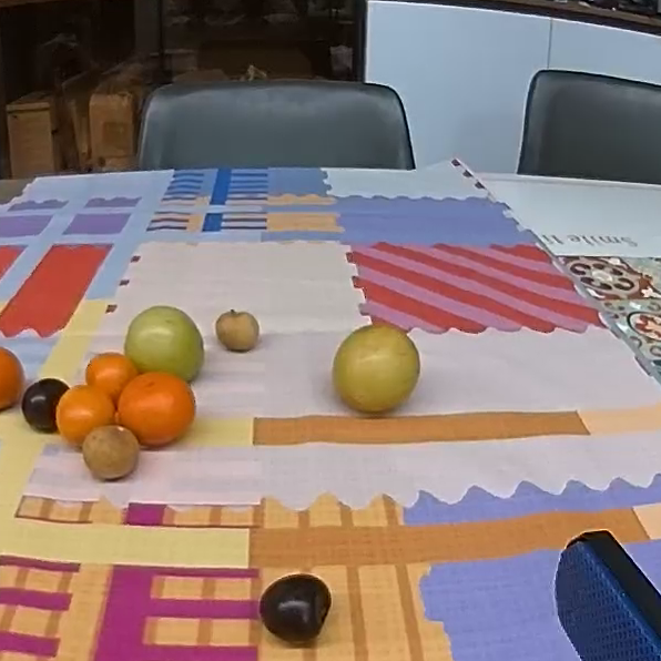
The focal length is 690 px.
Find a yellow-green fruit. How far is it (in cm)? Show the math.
Position in the image: (377, 370)
Edges: (355, 410), (396, 327)
Size in pixels = √((396 - 355)² + (410 - 327)²) = 93 px
Physical size ≈ 5.1 cm
Distance from the camera = focal length × physical size / size in pixels = 690 × 5.1 / 93 = 37.8 cm
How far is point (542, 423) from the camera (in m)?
0.375
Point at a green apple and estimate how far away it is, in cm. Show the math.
Position in the image: (163, 343)
Edges: (126, 332), (203, 350)
Size in pixels = √((203 - 126)² + (350 - 332)²) = 79 px
Physical size ≈ 4.6 cm
Distance from the camera = focal length × physical size / size in pixels = 690 × 4.6 / 79 = 40.2 cm
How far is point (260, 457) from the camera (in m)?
0.353
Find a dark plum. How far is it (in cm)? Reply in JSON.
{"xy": [296, 609], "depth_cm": 24.1}
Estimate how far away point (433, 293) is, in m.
0.532
